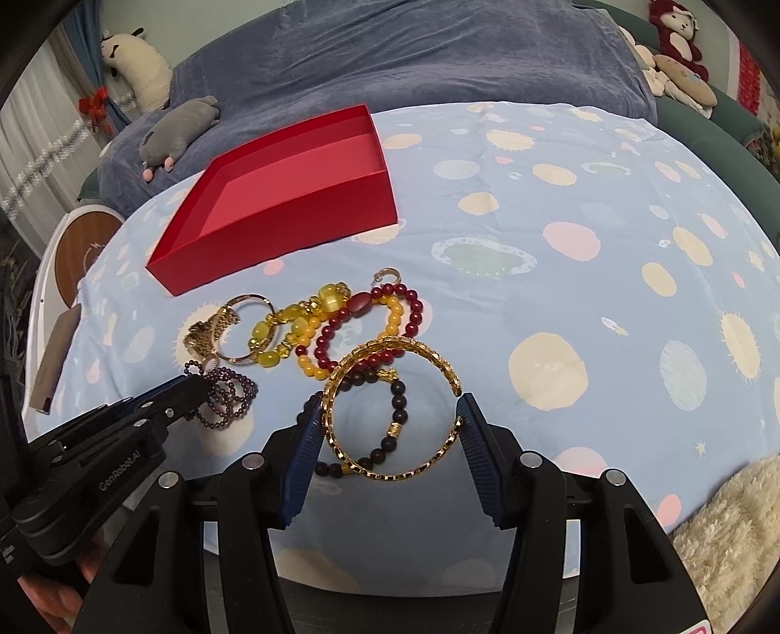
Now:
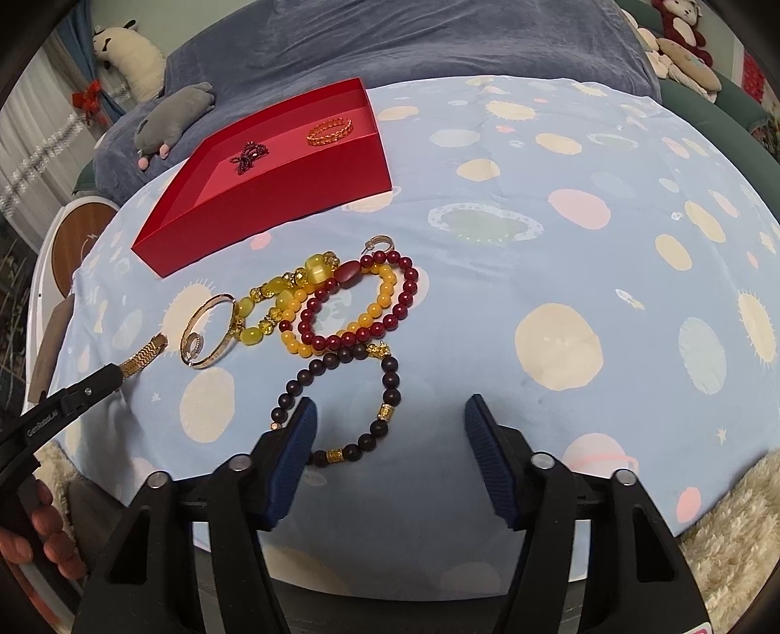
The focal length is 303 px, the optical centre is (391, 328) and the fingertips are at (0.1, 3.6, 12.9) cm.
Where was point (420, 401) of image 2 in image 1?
[424, 422]
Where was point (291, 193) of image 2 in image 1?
[303, 223]
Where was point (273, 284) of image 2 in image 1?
[288, 310]
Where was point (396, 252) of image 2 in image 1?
[403, 285]
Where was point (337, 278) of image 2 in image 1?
[349, 308]
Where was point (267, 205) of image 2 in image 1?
[279, 233]
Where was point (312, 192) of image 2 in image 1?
[323, 223]
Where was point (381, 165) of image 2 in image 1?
[388, 200]
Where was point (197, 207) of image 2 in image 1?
[212, 232]
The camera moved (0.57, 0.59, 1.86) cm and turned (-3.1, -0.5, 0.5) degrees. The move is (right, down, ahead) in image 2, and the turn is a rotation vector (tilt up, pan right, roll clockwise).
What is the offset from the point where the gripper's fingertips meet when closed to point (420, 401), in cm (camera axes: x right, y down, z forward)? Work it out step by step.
Match in image 1: (424, 422)
Lens distortion: small
Corrected for the turn = (424, 422) rotated by (3.1, 0.5, -0.5) degrees = (427, 404)
Disparity in x = 427 - 420 = 7 px, too small to triangulate
Depth ~ 13.4 cm
Right of the camera = (x - centre x) * depth / focal length = (420 - 391) * 13.4 / 303 = 1.3 cm
Down from the camera = (y - centre y) * depth / focal length = (401 - 328) * 13.4 / 303 = 3.2 cm
Offset = (right, down, depth) - fingertips = (1.3, 3.2, 13.4) - (0.1, 3.6, 12.9) = (1.2, -0.4, 0.5) cm
Is that point where the fingertips would close? maybe
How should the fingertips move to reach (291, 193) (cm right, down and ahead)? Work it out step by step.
Match in image 1: (303, 223)
Lens distortion: too large to triangulate
Depth ~ 19.7 cm
Right of the camera ~ -7.3 cm
Down from the camera ~ -9.8 cm
Offset = (right, down, depth) - fingertips = (-7.3, -9.8, 19.7) - (0.1, 3.6, 12.9) = (-7.4, -13.4, 6.8) cm
Is that point where the fingertips would close? no
